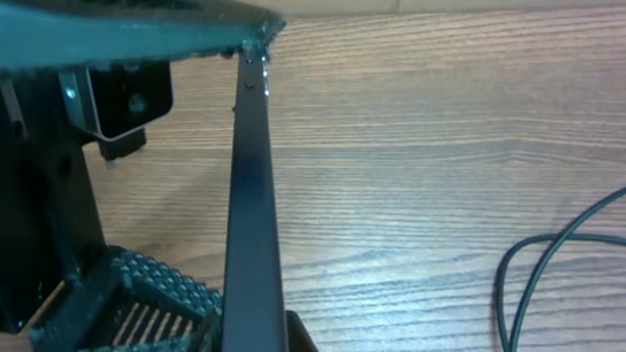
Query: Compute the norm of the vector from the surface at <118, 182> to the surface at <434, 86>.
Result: Approx. 0.307 m.
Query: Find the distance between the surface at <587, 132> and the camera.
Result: Approx. 0.394 m.
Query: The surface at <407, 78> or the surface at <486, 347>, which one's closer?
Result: The surface at <486, 347>.
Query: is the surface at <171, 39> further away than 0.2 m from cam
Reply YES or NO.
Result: NO.
